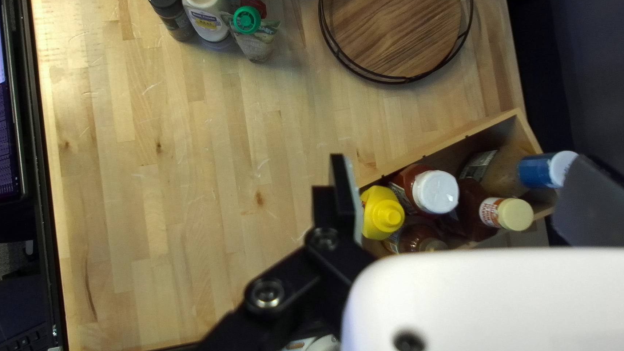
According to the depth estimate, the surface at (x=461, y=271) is 88 millimetres from the camera.
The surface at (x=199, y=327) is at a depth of 580 millimetres.
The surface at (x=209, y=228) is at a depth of 585 millimetres.
